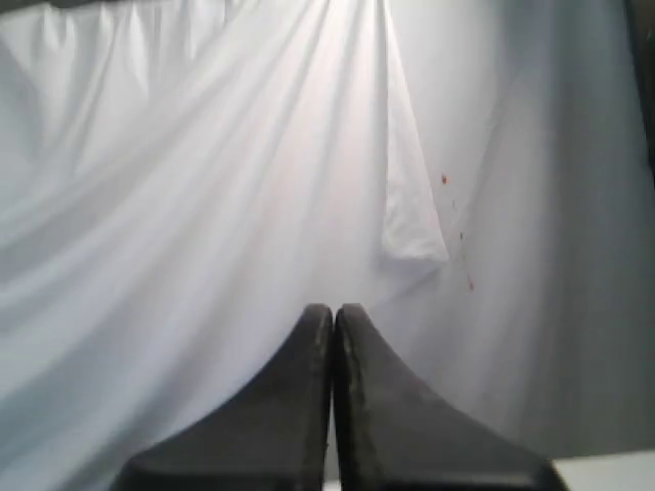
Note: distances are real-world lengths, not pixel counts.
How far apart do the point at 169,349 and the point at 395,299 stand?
0.58 metres

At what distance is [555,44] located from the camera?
1.19 meters

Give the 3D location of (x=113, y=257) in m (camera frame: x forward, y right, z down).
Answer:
(1.266, -0.532, 0.079)

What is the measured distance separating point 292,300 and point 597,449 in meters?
0.79

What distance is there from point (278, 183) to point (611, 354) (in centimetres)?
88.5

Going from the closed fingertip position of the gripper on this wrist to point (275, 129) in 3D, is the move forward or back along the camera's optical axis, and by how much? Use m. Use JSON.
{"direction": "forward", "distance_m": 1.096}

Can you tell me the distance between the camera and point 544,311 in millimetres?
1220

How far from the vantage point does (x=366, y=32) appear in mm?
1194

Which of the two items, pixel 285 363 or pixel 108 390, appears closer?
pixel 285 363

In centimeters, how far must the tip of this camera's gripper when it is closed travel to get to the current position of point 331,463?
124.2

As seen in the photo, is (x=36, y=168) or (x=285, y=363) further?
(x=36, y=168)

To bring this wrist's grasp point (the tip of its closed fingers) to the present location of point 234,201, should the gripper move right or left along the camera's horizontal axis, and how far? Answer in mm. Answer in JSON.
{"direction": "left", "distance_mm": 227}

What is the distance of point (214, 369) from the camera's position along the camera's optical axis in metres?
1.28

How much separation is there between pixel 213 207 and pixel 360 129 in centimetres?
40.9

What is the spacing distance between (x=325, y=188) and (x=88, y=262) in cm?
62.2

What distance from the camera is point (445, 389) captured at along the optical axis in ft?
4.02

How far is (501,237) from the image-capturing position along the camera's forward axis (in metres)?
1.24

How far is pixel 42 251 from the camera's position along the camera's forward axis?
4.159 ft

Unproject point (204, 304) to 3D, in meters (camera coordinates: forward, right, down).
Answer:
(1.262, -0.306, 0.197)

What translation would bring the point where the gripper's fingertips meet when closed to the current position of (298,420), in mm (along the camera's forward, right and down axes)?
(-53, -5, -8)

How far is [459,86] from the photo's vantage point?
3.948 feet

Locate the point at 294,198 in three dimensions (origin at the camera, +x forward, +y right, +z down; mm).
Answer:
(1244, -80, -66)

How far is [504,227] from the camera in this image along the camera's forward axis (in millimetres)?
1234

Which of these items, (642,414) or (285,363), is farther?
(642,414)

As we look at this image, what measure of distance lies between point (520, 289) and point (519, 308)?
0.04 m
